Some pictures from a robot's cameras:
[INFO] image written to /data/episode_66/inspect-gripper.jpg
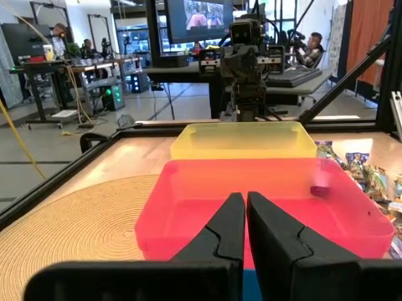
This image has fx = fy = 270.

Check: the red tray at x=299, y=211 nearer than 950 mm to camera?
Yep
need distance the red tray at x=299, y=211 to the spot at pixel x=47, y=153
Around 3552 mm, point to point.
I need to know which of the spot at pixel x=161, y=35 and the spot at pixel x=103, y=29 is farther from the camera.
The spot at pixel x=103, y=29 is the more distant one.
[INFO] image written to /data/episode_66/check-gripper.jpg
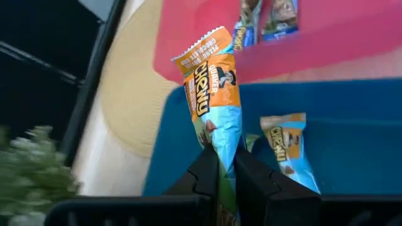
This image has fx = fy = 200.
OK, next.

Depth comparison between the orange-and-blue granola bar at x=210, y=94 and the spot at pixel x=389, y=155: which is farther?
The spot at pixel x=389, y=155 sits farther back.
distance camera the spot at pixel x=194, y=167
The camera is 77 mm from the spot at pixel x=194, y=167.
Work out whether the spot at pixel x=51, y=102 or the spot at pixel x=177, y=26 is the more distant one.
That would be the spot at pixel x=51, y=102.
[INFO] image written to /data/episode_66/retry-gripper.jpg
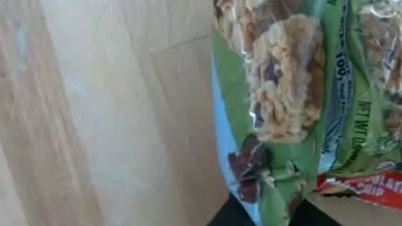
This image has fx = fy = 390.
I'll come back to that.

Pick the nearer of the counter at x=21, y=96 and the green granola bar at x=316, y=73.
The green granola bar is nearer.
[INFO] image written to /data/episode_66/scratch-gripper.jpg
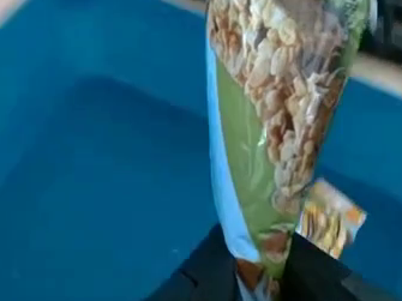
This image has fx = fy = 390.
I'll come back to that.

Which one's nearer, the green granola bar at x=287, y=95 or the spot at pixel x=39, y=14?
The green granola bar at x=287, y=95, I think.
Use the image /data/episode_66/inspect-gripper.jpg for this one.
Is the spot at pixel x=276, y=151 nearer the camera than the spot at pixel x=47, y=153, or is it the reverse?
the spot at pixel x=276, y=151
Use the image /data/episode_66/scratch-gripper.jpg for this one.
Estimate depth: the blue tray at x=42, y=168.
Approximately 201 mm.
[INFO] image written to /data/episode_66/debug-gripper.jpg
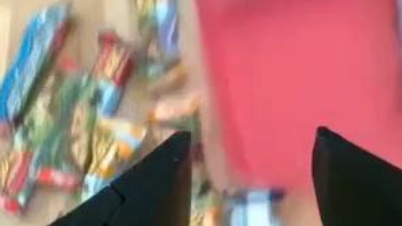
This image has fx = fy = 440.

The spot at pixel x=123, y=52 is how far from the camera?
351 mm or so.
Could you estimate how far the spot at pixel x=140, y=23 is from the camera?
About 380 mm.
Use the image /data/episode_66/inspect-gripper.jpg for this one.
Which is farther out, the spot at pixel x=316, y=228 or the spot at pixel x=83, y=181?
The spot at pixel x=83, y=181 is further away.
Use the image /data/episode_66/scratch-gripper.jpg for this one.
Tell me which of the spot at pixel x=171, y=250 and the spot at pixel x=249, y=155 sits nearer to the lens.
The spot at pixel x=249, y=155.
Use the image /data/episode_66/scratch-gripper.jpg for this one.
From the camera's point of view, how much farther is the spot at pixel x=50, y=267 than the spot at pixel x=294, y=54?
Looks like 114 mm.
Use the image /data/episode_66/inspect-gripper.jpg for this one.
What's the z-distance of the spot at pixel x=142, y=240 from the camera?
270 mm, roughly.
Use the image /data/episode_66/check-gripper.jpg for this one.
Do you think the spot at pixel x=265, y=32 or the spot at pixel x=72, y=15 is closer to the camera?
Pretty sure it's the spot at pixel x=265, y=32.
